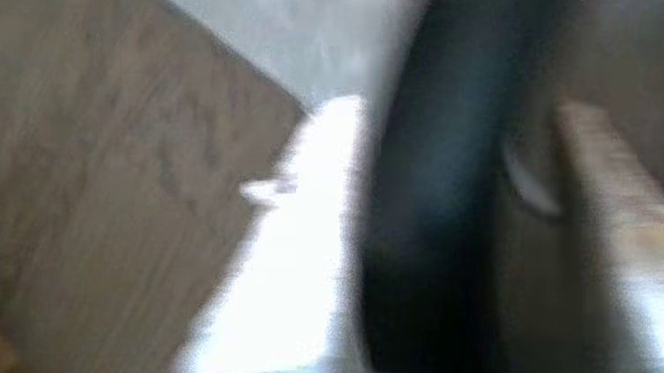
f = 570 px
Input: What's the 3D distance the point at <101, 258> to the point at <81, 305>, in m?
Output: 0.052
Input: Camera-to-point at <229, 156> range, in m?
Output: 0.495
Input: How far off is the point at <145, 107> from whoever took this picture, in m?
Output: 0.517
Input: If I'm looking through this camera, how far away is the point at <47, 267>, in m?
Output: 0.577
